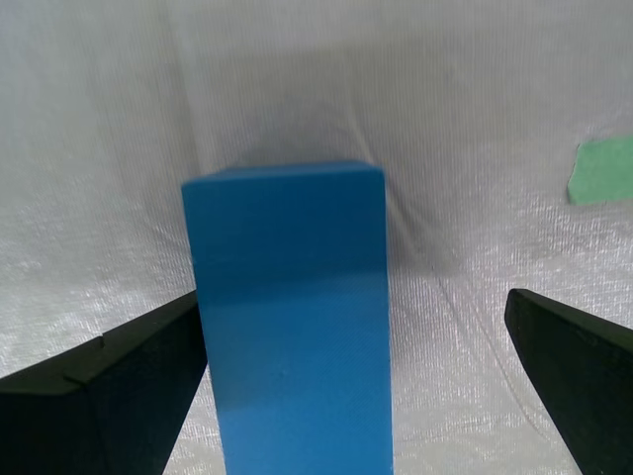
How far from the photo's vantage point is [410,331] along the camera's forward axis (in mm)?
124

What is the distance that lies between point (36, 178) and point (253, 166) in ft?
0.209

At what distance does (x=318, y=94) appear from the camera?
0.351 ft

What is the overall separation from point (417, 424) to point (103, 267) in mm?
115

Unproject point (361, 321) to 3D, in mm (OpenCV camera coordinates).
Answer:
(8, 17, 82)

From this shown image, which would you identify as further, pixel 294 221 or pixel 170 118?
pixel 170 118

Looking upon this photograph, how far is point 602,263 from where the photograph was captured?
119 millimetres

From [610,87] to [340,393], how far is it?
10.9 centimetres

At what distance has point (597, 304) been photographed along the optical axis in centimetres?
12.3

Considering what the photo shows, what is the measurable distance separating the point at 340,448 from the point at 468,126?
0.091 m

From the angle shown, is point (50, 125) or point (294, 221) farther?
point (50, 125)

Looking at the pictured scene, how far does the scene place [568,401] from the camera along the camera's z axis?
8.2cm

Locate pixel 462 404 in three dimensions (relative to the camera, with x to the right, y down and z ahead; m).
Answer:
(0.047, 0.055, 0.131)

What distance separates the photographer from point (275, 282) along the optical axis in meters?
0.079

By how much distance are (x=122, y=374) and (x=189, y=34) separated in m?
0.087

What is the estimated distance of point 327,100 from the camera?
10.7cm

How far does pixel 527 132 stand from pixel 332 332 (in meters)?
0.080

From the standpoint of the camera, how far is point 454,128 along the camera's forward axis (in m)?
0.109

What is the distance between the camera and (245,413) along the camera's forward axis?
86mm

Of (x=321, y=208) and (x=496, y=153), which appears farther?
(x=496, y=153)

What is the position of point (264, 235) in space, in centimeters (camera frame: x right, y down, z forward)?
(-1.2, -0.1, 7.7)
